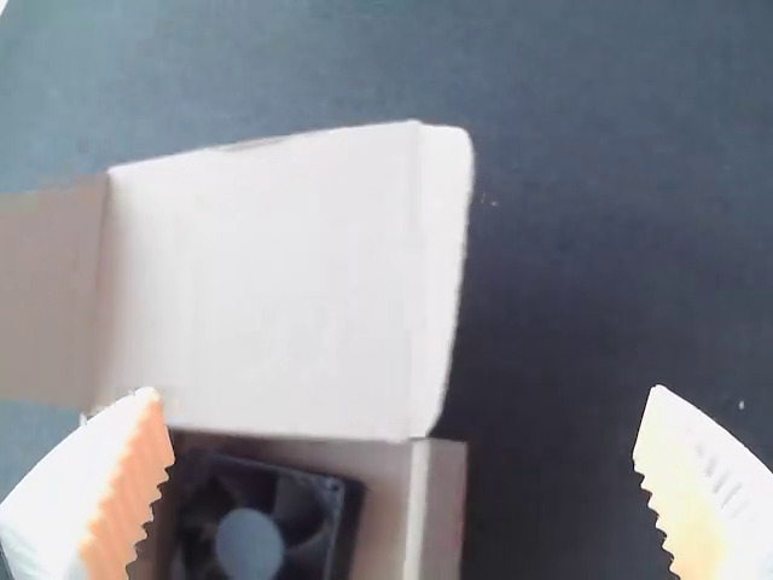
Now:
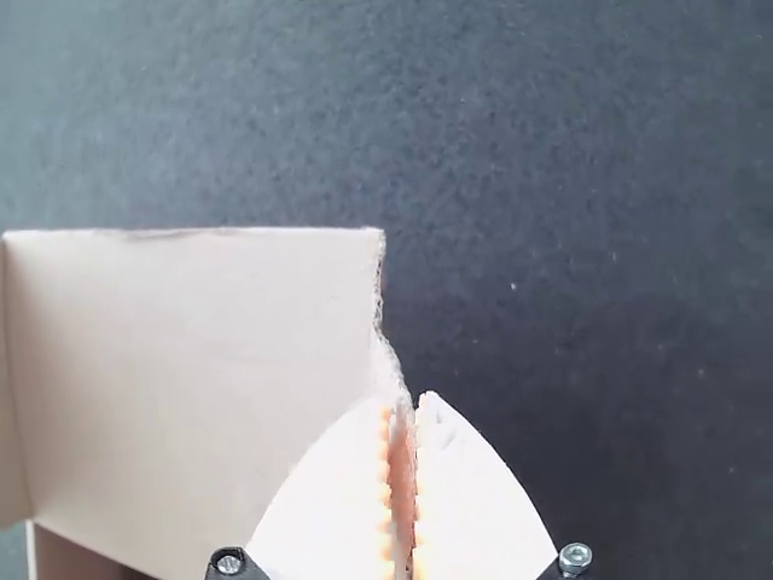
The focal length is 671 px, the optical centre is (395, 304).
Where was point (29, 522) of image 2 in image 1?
[89, 415]
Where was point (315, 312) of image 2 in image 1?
[354, 180]
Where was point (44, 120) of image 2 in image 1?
[76, 124]
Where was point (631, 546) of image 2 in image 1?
[614, 400]
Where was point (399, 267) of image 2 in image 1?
hidden
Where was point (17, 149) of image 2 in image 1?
[50, 150]
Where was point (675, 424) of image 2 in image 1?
[634, 296]
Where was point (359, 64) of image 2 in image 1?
[357, 57]
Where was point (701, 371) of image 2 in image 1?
[648, 254]
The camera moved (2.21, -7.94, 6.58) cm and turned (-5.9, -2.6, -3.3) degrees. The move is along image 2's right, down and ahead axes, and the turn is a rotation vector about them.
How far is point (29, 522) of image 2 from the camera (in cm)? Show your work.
Same point in image 1: (89, 415)
Lens distortion: too large to triangulate
Estimated depth: about 23.1 cm
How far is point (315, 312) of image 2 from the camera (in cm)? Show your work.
Same point in image 1: (354, 180)
Lens distortion: small
Corrected for the turn = (354, 180) rotated by (5.9, 2.6, 3.3) degrees = (393, 106)
Shift in y = 106 - 312 = -206 px
Pixels from centre = 106 - 304 = -198 px
Depth = (focal length * move down - pixels from centre * move ahead) / shift = (671 * (-7.94) - (-198) * 6.58) / (-206) = (-5327.74 - (-1302.84)) / (-206) = -4024.9 / (-206) = 19.5 cm
